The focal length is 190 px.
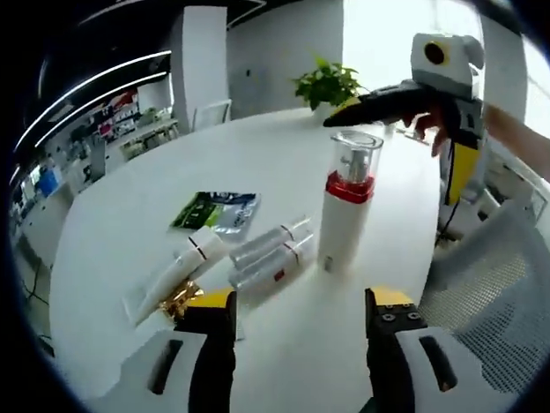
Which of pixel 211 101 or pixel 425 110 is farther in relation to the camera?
pixel 211 101

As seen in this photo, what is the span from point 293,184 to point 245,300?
261 millimetres

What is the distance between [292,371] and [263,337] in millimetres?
48

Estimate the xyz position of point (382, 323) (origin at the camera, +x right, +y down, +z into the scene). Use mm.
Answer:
(47, 53, 62)

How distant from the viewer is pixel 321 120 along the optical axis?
84.1cm

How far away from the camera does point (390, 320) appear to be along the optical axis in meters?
0.062

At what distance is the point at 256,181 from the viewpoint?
0.415m

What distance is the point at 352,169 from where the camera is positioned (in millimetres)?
132

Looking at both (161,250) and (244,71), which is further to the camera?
(244,71)

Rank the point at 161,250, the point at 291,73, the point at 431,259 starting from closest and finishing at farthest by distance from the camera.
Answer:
the point at 431,259 → the point at 161,250 → the point at 291,73

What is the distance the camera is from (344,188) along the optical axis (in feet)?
0.464

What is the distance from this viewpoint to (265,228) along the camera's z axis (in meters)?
0.293

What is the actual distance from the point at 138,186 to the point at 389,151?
2.804 ft

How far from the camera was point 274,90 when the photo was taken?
91.07 inches

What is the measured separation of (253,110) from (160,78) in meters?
3.696

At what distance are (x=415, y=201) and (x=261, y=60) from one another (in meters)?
2.856

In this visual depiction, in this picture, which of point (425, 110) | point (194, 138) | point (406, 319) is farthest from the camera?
point (194, 138)

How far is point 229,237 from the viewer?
0.280 m

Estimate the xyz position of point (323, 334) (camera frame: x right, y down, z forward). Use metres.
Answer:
(0.048, 0.133, 0.157)

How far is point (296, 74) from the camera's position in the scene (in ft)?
6.612

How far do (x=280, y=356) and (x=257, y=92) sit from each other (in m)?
3.011

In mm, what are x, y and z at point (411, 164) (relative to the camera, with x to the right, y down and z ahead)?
(434, -140, 474)

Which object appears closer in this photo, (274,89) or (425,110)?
(425,110)
